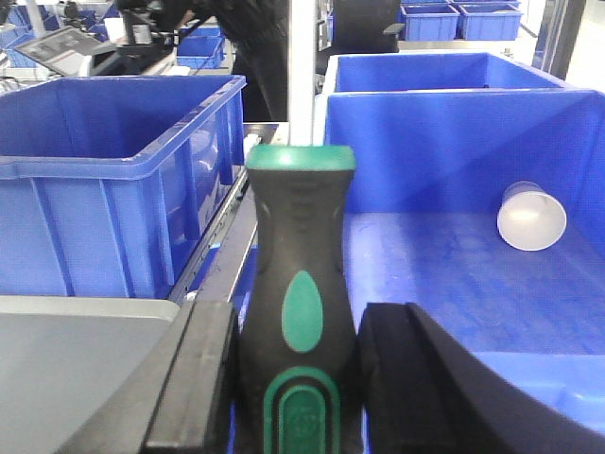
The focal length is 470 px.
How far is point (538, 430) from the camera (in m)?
0.066
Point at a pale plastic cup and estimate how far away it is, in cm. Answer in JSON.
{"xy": [532, 216], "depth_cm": 55.8}
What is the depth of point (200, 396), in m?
0.079
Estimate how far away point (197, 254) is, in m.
0.592
